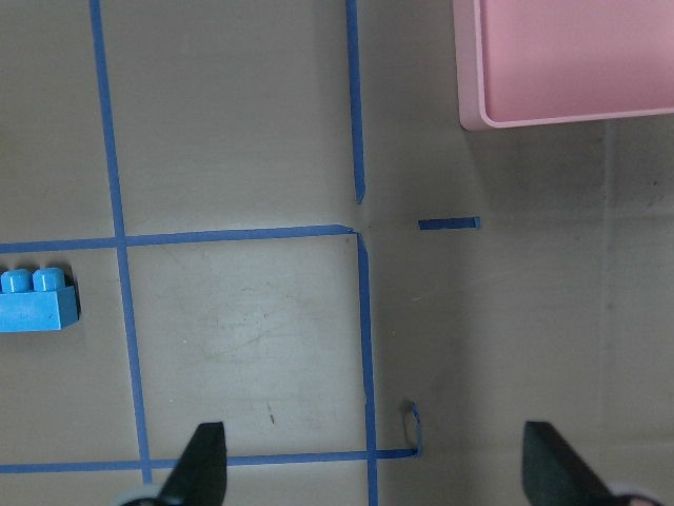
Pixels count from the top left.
In this image, the depth of the spot at pixel <634, 373> is roughly 50 centimetres.
From the camera's viewpoint, the farther of the spot at pixel <82, 440> and the spot at pixel <205, 433> is the spot at pixel <82, 440>.
The distance from the camera to the spot at pixel <392, 371> is 50 centimetres.
The camera is separated from the spot at pixel <26, 206> by 49 centimetres.
